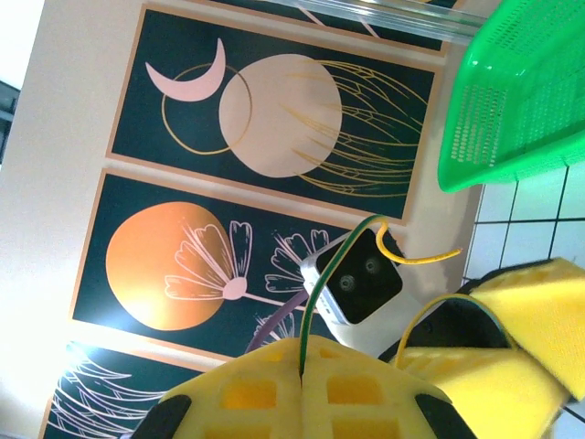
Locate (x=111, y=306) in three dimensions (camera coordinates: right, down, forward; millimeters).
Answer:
(-367, 170, 731)

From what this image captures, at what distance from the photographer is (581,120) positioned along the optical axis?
0.427m

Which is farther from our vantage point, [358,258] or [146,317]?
[146,317]

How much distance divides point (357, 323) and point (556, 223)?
390 mm

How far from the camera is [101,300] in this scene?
2.399ft

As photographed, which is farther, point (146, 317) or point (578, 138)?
point (146, 317)

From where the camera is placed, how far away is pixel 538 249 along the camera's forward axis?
0.462 meters

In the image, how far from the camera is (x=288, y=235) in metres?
0.732

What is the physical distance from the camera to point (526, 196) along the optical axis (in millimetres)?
510

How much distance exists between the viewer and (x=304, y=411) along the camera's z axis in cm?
6.0

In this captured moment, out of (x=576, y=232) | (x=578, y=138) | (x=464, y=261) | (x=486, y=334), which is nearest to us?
(x=486, y=334)

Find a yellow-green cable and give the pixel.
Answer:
(312,306)

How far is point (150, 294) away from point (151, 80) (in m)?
0.438

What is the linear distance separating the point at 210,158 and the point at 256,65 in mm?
213

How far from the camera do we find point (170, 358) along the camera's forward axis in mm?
728

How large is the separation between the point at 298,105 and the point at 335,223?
25.2cm

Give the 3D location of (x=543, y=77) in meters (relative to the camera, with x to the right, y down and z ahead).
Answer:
(0.369, -0.214, 0.524)

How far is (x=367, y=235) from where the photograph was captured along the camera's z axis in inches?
7.77
